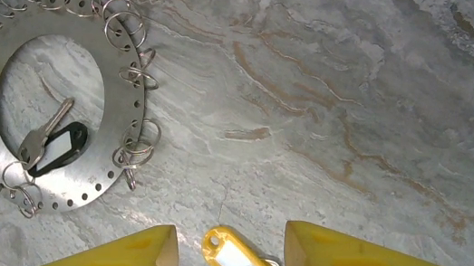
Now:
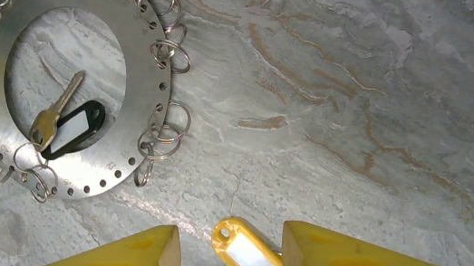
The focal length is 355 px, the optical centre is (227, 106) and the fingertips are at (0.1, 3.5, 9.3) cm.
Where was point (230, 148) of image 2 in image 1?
[218, 159]
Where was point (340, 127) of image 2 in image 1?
[320, 136]
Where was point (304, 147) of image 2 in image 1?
[286, 156]
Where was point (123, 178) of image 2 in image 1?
[103, 191]
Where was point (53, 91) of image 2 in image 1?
[51, 109]
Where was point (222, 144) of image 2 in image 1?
[210, 155]
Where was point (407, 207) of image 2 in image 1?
[385, 212]
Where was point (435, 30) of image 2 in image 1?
[405, 43]
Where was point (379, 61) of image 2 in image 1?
[354, 74]
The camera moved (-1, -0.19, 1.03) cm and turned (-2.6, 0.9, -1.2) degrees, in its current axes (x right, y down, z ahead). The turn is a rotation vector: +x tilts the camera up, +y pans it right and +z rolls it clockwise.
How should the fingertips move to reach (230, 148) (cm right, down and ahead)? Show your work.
Same point in image 1: (218, 159)
Lens distortion: small
Without the rotation = (218, 159) rotated by (2.6, -0.9, 1.2) degrees = (212, 142)
Disparity in x = 212 - 230 = -18 px
Pixels from centre = 212 - 227 = -15 px
Depth = (focal length * move right - pixels from centre * move ahead) / disparity = (355 * (-1) - (-15) * 1.03) / (-18) = (-355 - (-15.45)) / (-18) = -339.55 / (-18) = 18.9 cm
Right of the camera = (x - centre x) * depth / focal length = (230 - 227) * 18.9 / 355 = 0.2 cm
Down from the camera = (y - centre y) * depth / focal length = (148 - 106) * 18.9 / 355 = 2.2 cm
From the fingertips = (right, down, depth) - fingertips = (0.2, 2.2, 18.9) - (0.1, 3.5, 9.3) = (0.1, -1.3, 9.6) cm
Between the fingers? no
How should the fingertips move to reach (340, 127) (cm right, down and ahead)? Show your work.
Same point in image 1: (320, 136)
Lens distortion: small
Without the rotation = (320, 136) rotated by (2.6, -0.9, 1.2) degrees = (313, 122)
Disparity in x = 313 - 340 = -27 px
Pixels from centre = 313 - 227 = 86 px
Depth = (focal length * move right - pixels from centre * move ahead) / disparity = (355 * (-1) - 86 * 1.03) / (-27) = (-355 - 88.58) / (-27) = -443.58 / (-27) = 16.4 cm
Right of the camera = (x - centre x) * depth / focal length = (340 - 227) * 16.4 / 355 = 5.2 cm
Down from the camera = (y - centre y) * depth / focal length = (127 - 106) * 16.4 / 355 = 1.0 cm
From the fingertips = (right, down, depth) - fingertips = (5.2, 1.0, 16.4) - (0.1, 3.5, 9.3) = (5.1, -2.5, 7.1) cm
Between the fingers? no
